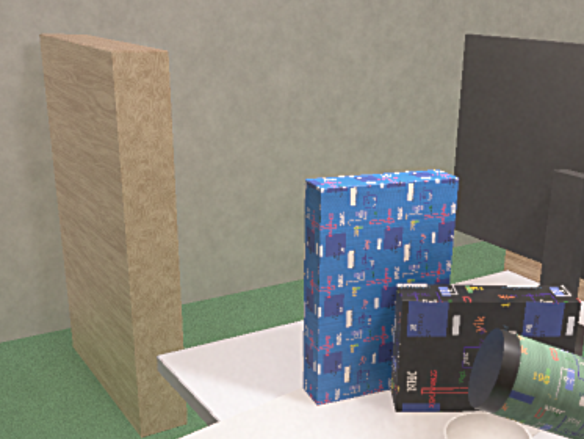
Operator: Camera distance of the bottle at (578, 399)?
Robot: The bottle at (578, 399) has a depth from the camera of 557 millimetres.
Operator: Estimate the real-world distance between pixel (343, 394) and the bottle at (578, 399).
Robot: From pixel (343, 394) to the bottle at (578, 399) it is 436 millimetres.
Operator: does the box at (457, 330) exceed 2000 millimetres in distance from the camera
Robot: no
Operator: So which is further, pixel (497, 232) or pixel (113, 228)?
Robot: Comparing how far pixel (497, 232) and pixel (113, 228) are from the camera, the farther is pixel (113, 228).
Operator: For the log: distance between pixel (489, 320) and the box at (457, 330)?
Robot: A straight line from pixel (489, 320) to the box at (457, 330) would be 41 millimetres long.
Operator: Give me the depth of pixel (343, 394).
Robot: The camera is separated from pixel (343, 394) by 952 millimetres.
